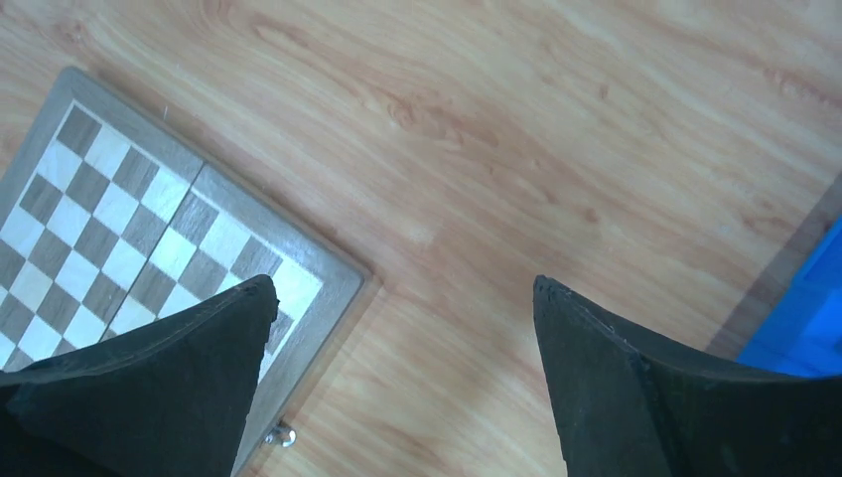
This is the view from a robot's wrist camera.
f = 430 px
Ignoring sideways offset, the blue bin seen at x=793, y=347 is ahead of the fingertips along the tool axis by 15 mm.
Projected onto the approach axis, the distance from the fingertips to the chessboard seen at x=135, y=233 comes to 120 mm.
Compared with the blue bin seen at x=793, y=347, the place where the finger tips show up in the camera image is higher.
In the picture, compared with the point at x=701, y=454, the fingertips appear higher.
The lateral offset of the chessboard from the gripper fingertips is 203 mm left.
